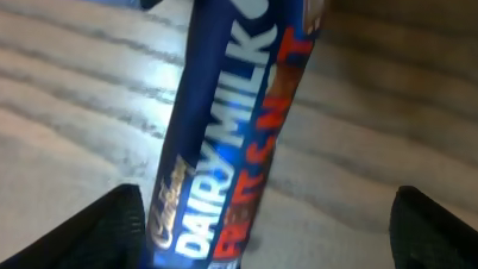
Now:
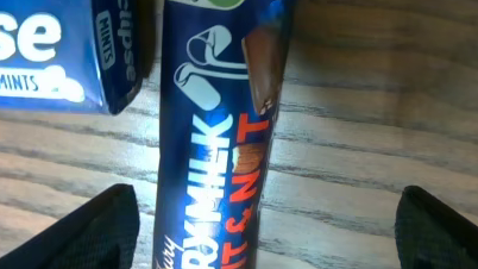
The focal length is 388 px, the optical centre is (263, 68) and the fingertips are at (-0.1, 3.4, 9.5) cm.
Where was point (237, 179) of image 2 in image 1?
[268, 102]
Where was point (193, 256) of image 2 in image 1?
[205, 180]
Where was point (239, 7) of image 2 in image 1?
out of view
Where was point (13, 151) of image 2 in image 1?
[13, 49]
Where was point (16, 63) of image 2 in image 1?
out of view
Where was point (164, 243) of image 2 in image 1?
[174, 164]
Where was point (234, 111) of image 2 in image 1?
[281, 23]
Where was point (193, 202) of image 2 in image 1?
[214, 122]
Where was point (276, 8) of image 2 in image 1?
out of view
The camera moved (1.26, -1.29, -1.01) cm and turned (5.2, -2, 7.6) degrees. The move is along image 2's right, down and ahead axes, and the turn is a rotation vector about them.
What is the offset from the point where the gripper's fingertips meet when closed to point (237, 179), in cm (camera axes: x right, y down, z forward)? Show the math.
Match in image 1: (268, 102)
Lens distortion: small
With the camera's turn undone = (268, 102) rotated by (-5.2, 2, -7.6) degrees = (289, 136)
Parallax in x = 289 - 237 = 52 px
Pixels from centre = 289 - 263 = 26 px
Depth = (focal length * move right - pixels from centre * move ahead) / parallax = (388 * 1.26 - 26 * (-1.01)) / 52 = (488.88 - (-26.26)) / 52 = 515.14 / 52 = 9.9 cm
Right of the camera = (x - centre x) * depth / focal length = (237 - 263) * 9.9 / 388 = -0.7 cm
Down from the camera = (y - centre y) * depth / focal length = (179 - 68) * 9.9 / 388 = 2.8 cm
Offset = (right, down, depth) - fingertips = (-0.7, 2.8, 9.9) - (-0.1, 3.4, 9.5) = (-0.6, -0.6, 0.4) cm
Between the fingers? maybe
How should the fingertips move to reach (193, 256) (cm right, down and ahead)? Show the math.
Match in image 1: (205, 180)
Lens distortion: small
With the camera's turn undone = (205, 180) rotated by (-5.2, 2, -7.6) degrees = (235, 225)
Parallax in x = 235 - 193 = 42 px
Pixels from centre = 235 - 263 = -28 px
Depth = (focal length * move right - pixels from centre * move ahead) / parallax = (388 * 1.26 - (-28) * (-1.01)) / 42 = (488.88 - 28.28) / 42 = 460.6 / 42 = 11.0 cm
Right of the camera = (x - centre x) * depth / focal length = (193 - 263) * 11.0 / 388 = -2.0 cm
Down from the camera = (y - centre y) * depth / focal length = (256 - 68) * 11.0 / 388 = 5.3 cm
Offset = (right, down, depth) - fingertips = (-2.0, 5.3, 11.0) - (-0.1, 3.4, 9.5) = (-1.9, 1.9, 1.5) cm
Between the fingers? no
